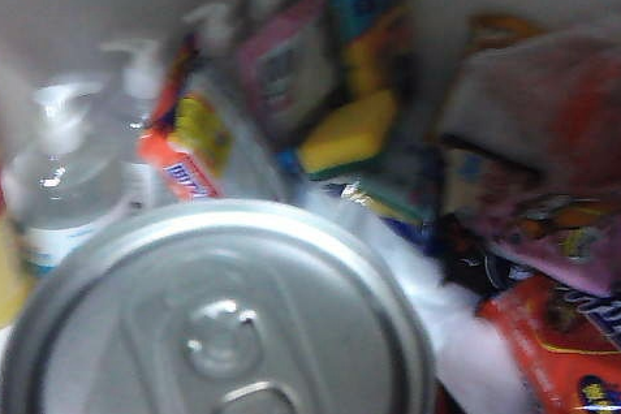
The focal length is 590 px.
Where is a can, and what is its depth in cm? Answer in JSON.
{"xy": [215, 331], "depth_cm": 8.6}
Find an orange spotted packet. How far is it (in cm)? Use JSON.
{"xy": [606, 363], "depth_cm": 32.5}
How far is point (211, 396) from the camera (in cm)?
8.0
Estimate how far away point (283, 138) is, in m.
0.585
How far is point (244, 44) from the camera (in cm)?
55.3
